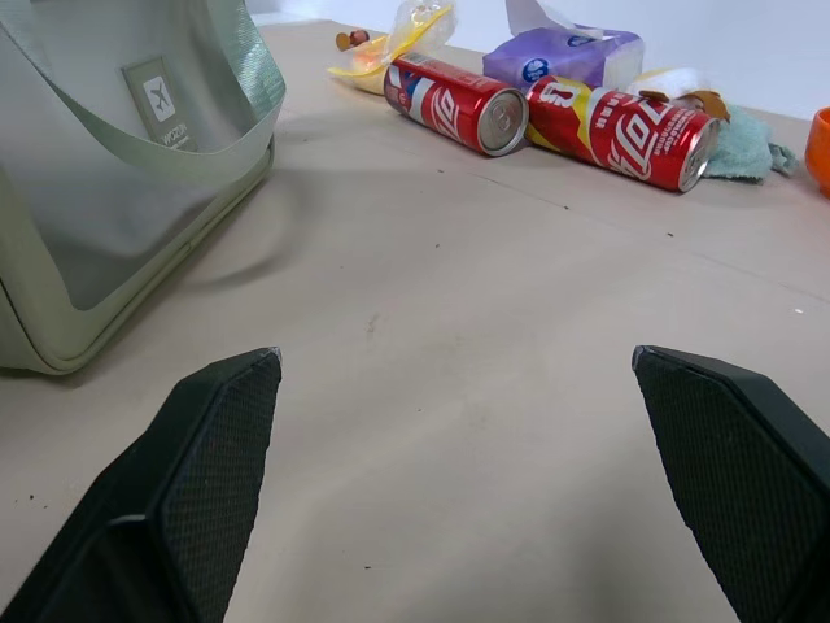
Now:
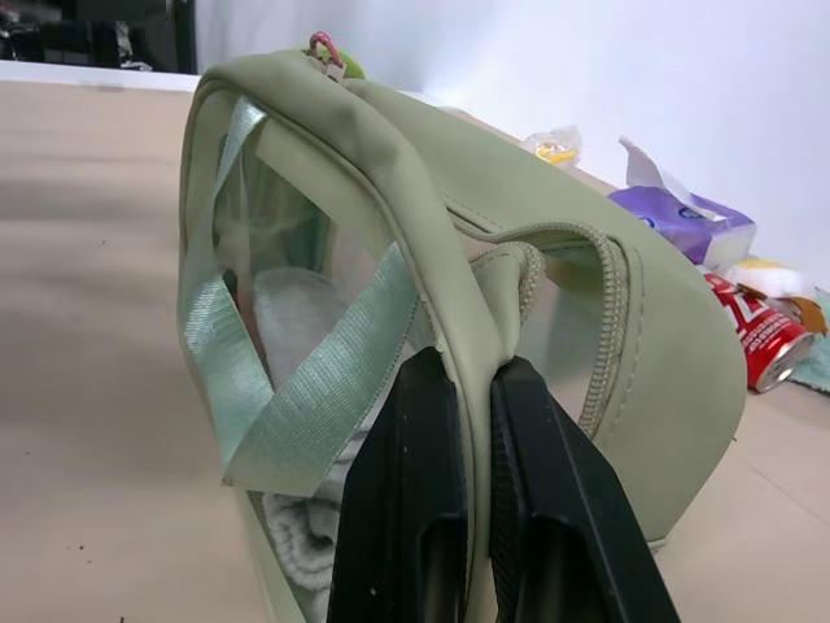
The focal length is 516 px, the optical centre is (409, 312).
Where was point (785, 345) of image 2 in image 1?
[694, 136]
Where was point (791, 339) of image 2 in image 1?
[699, 129]
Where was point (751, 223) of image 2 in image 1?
[638, 39]
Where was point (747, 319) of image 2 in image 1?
[656, 122]
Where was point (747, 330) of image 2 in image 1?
[658, 132]
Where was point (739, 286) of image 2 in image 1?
[641, 94]
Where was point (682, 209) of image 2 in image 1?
[571, 39]
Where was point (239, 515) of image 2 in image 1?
hidden
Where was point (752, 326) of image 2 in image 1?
[662, 127]
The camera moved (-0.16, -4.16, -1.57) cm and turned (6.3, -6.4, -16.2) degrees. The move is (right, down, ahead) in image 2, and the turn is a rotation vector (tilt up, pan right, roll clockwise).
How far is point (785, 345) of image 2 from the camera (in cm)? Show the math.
Match in image 1: (694, 136)
Lens distortion: small
Corrected for the turn = (694, 136) rotated by (-6.3, 6.4, 16.2) degrees = (799, 284)
Disparity in y = 284 - 345 = -61 px
Pixels from centre = 284 - 312 = -28 px
Depth = (focal length * move down - pixels from centre * move ahead) / disparity = (516 * (-4.16) - (-28) * (-1.57)) / (-61) = (-2146.56 - 43.96) / (-61) = -2190.52 / (-61) = 35.9 cm
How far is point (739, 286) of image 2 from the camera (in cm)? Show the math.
Match in image 1: (641, 94)
Lens distortion: small
Corrected for the turn = (641, 94) rotated by (-6.3, 6.4, 16.2) degrees = (751, 228)
Disparity in y = 228 - 286 = -58 px
Pixels from centre = 228 - 312 = -84 px
Depth = (focal length * move down - pixels from centre * move ahead) / disparity = (516 * (-4.16) - (-84) * (-1.57)) / (-58) = (-2146.56 - 131.88) / (-58) = -2278.44 / (-58) = 39.3 cm
